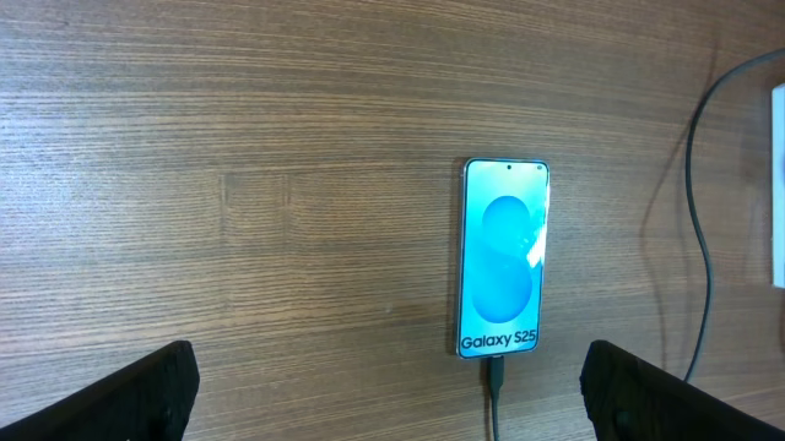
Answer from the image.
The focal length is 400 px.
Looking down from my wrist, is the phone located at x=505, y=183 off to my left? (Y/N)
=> N
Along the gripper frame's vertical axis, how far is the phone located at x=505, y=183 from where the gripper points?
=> down by 0.029 m
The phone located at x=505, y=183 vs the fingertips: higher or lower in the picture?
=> higher
